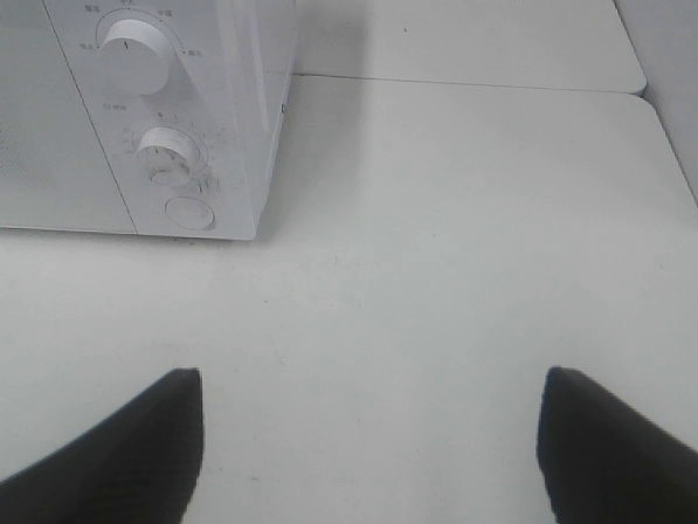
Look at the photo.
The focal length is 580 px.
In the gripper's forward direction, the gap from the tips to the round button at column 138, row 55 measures 24 cm.
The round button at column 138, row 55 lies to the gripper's left.
